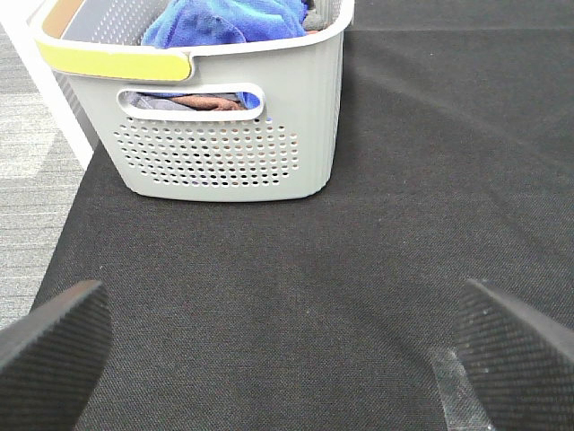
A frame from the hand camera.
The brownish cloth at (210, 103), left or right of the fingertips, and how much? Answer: 78 millimetres left.
